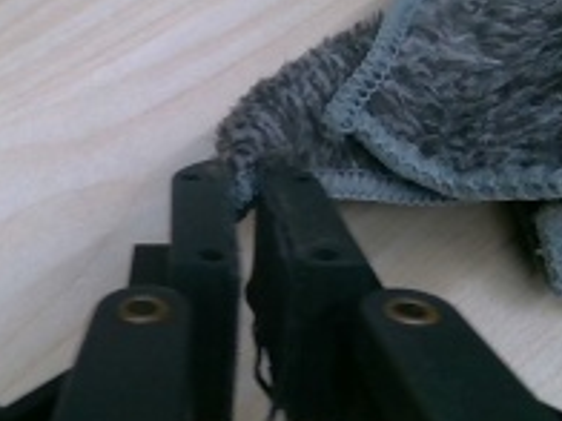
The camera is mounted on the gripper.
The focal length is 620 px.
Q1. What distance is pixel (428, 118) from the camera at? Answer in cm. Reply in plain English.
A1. I'd estimate 12.7 cm.

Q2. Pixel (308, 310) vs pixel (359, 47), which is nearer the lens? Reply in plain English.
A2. Pixel (308, 310).

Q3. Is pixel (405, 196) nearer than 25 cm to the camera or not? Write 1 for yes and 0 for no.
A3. 1

